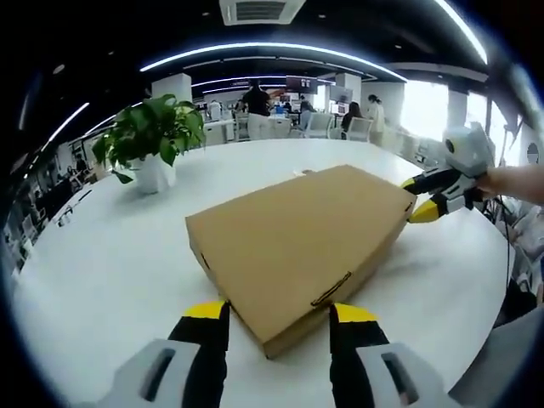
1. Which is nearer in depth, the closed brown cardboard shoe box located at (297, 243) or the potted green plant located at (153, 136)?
In this photo, of the closed brown cardboard shoe box located at (297, 243) and the potted green plant located at (153, 136), the one closer to the camera is the closed brown cardboard shoe box.
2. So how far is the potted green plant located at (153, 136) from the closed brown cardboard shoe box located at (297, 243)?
The 3D distance between the potted green plant located at (153, 136) and the closed brown cardboard shoe box located at (297, 243) comes to 17.9 inches.
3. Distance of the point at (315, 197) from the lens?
From the viewpoint of this photo, the point at (315, 197) is 7.7 inches away.
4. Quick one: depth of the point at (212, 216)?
The photo places the point at (212, 216) at a depth of 6.6 inches.
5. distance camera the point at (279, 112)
The point at (279, 112) appears at a camera distance of 181.1 inches.
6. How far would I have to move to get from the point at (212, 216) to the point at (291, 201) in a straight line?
The distance separating the point at (212, 216) and the point at (291, 201) is roughly 3.3 inches.
